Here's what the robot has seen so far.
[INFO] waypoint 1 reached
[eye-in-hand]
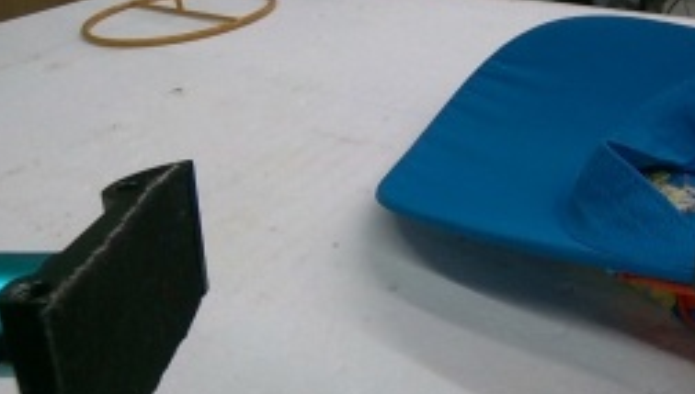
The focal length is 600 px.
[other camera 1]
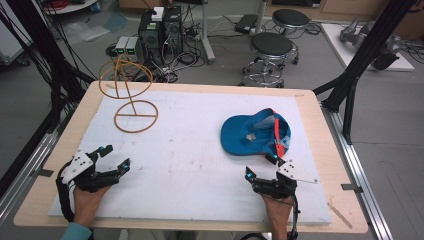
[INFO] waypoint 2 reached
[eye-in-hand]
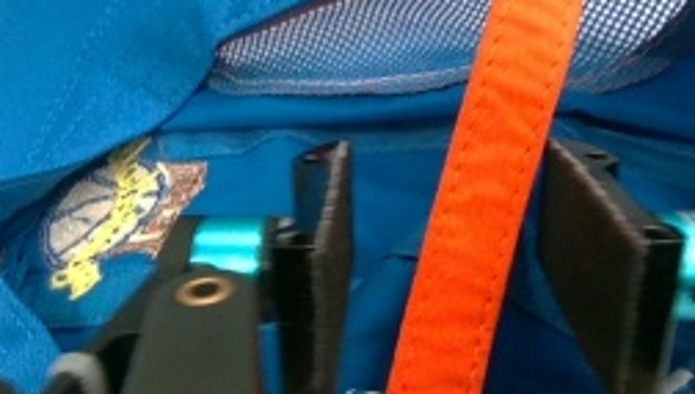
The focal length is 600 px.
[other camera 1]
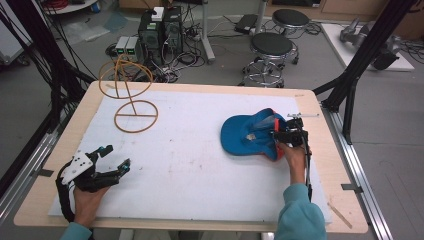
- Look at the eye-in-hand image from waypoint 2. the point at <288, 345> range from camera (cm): 8.1
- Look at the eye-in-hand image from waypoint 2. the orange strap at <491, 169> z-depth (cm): 8.1
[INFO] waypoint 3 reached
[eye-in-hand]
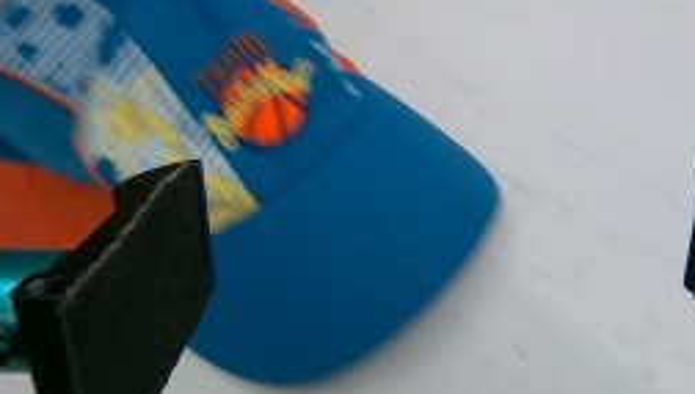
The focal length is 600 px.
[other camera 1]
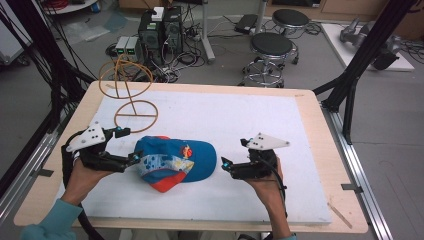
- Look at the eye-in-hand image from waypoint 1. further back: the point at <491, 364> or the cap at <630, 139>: cap at <630, 139>
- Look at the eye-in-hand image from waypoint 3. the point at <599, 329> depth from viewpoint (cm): 21.8
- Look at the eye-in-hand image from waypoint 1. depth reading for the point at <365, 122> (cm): 29.8
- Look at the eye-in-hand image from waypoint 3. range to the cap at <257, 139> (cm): 22.7
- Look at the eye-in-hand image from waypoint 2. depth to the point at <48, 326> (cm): 13.5
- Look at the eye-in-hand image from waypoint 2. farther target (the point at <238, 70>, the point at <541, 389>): point at <238, 70>
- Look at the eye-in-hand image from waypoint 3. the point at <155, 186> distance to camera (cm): 8.7
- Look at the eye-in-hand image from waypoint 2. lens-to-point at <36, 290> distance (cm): 14.8
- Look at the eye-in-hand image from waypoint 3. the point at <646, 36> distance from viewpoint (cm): 33.2
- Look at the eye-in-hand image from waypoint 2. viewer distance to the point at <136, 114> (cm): 16.1
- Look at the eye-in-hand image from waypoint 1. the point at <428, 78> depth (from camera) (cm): 33.7
